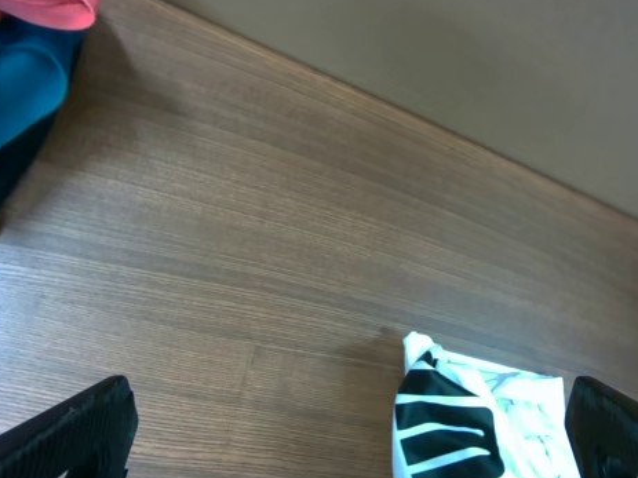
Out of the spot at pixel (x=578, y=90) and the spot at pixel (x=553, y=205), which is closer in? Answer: spot at pixel (x=578, y=90)
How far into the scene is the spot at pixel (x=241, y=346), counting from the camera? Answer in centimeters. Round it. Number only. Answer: 39
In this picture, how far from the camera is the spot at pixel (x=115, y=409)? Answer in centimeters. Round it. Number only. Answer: 9
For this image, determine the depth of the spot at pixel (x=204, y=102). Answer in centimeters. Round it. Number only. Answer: 42
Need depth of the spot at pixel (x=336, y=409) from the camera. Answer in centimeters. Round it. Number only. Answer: 40
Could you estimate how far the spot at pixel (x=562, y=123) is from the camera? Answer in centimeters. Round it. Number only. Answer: 45
